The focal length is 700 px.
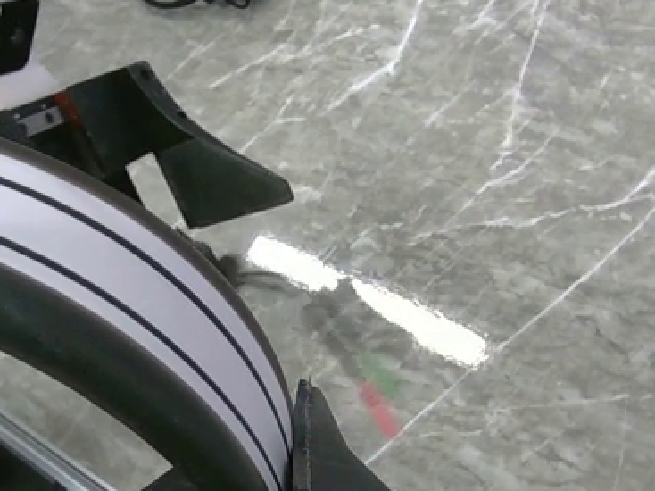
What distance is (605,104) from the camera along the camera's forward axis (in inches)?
22.49

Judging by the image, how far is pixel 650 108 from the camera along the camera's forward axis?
0.56 meters

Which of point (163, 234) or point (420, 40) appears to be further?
point (420, 40)

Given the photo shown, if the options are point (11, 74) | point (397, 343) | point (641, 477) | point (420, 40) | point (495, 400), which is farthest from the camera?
point (420, 40)

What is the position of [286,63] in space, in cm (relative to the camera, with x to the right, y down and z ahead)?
(-3.9, -16.8, 67.4)

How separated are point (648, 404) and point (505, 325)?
114mm

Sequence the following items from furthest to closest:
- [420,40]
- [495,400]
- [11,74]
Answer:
[420,40] > [495,400] > [11,74]

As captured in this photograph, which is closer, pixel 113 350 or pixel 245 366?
pixel 113 350

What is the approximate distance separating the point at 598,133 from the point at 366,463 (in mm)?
316

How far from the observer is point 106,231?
0.09 meters

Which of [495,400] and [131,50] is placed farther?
[131,50]

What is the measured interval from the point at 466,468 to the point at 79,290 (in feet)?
1.58

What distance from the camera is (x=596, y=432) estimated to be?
49.4 cm

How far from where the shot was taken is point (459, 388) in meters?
0.53

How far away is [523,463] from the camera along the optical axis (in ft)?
1.65

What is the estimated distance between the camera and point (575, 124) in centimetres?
57.4

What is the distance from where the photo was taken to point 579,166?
1.842 ft

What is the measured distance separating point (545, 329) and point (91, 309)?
494mm

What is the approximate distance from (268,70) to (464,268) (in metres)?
0.27

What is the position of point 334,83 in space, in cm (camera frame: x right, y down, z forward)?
(0.6, -14.5, 65.2)

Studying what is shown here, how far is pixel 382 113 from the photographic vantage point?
627 mm

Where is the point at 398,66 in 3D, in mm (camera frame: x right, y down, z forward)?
(62, -156, 638)

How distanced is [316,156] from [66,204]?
553 mm
